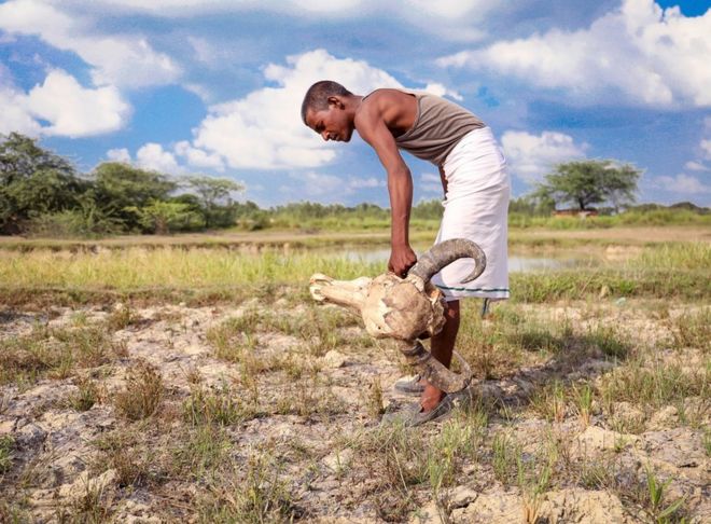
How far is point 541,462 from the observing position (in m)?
2.61

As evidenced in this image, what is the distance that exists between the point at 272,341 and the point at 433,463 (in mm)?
2823

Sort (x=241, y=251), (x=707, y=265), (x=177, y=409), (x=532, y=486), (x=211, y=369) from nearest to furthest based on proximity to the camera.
(x=532, y=486) < (x=177, y=409) < (x=211, y=369) < (x=707, y=265) < (x=241, y=251)

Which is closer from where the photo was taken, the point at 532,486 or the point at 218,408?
the point at 532,486

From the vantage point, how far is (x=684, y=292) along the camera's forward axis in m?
7.43

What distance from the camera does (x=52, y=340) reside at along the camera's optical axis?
16.9 ft

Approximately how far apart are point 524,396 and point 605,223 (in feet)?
93.7

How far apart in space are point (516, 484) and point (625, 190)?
136 ft

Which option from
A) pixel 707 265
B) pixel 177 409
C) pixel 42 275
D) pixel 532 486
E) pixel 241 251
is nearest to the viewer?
pixel 532 486

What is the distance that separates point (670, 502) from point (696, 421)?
0.97 m

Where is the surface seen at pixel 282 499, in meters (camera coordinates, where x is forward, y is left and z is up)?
(2.33, 0.28, -0.92)

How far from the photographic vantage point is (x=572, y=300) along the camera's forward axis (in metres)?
7.23

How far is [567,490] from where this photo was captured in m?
2.36

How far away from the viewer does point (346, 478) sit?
2555mm

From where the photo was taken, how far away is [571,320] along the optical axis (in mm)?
5828

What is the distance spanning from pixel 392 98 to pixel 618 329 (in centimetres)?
345

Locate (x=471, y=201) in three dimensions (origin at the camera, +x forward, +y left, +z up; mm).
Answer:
(3203, -618, 325)

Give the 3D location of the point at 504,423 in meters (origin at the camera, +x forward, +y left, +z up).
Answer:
(3.16, -0.79, -0.85)

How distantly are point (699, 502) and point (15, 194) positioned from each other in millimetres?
21213

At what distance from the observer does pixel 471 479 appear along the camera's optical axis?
2510 mm

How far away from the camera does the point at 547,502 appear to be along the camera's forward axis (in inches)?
89.0

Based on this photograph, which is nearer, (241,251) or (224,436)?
(224,436)

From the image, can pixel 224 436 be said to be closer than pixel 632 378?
Yes
